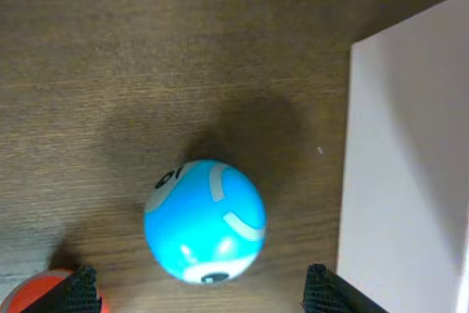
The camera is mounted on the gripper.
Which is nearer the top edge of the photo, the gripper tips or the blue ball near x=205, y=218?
The blue ball near x=205, y=218.

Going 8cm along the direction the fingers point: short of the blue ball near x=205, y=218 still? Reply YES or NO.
NO.

